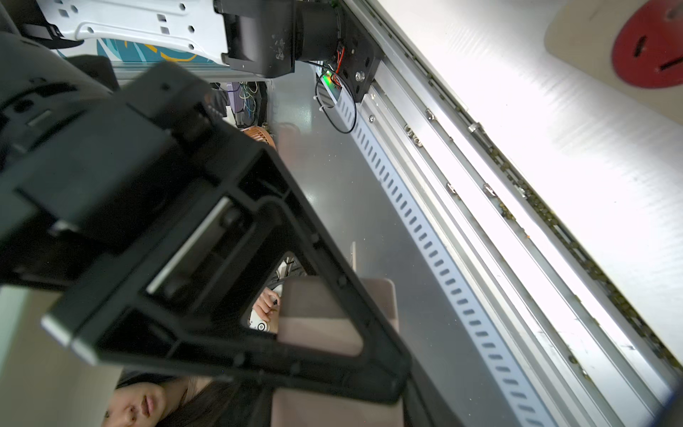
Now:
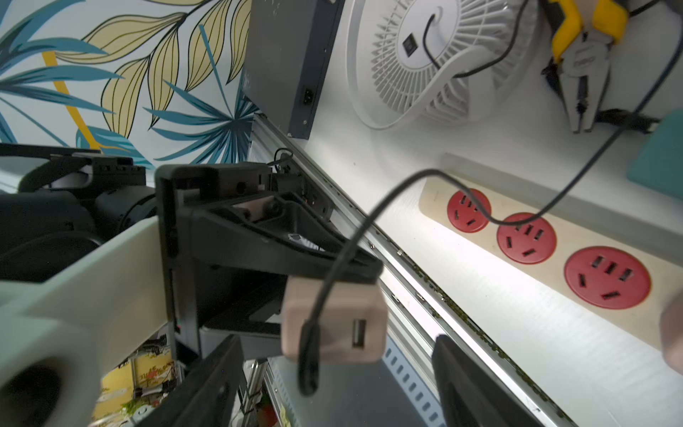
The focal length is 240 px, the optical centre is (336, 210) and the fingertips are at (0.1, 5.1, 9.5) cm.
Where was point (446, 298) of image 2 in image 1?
[529, 196]
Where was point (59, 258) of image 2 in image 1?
out of view
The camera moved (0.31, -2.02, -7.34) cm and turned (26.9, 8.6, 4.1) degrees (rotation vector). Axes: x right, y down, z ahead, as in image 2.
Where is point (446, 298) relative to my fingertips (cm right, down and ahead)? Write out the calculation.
Same point in image 1: (529, 196)
Lens distortion: small
Without the rotation = (529, 196) rotated by (-26.9, -8.6, -4.1) degrees = (489, 297)
Disparity in x = 489 - 446 = 43 px
Pixels from centre = 489 - 336 = 153 px
Depth = (focal length * move right - pixels from centre * move ahead) / disparity = (240 * 0.31 - 153 * (-7.34)) / 43 = (74.4 - (-1123.02)) / 43 = 1197.42 / 43 = 27.8 cm
Right of the camera ≈ 12.8 cm
Down from the camera ≈ 9.5 cm
From the fingertips = (right, down, depth) - fingertips = (12.8, 9.5, 27.8) - (0.1, 5.1, 9.5) = (12.7, 4.4, 18.3) cm
If I closed now, would that point be between the fingertips? no
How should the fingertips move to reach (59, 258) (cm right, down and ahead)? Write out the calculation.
Same point in image 1: out of view, so can't triangulate
Depth by eye ≈ 12.2 cm
Right of the camera = (x - centre x) * depth / focal length = (59 - 336) * 12.2 / 240 = -14.1 cm
Down from the camera = (y - centre y) * depth / focal length = (258 - 210) * 12.2 / 240 = 2.4 cm
From the fingertips = (right, down, depth) - fingertips = (-14.1, 2.4, 12.2) - (0.1, 5.1, 9.5) = (-14.2, -2.7, 2.7) cm
If I closed now, would that point be between the fingertips? no
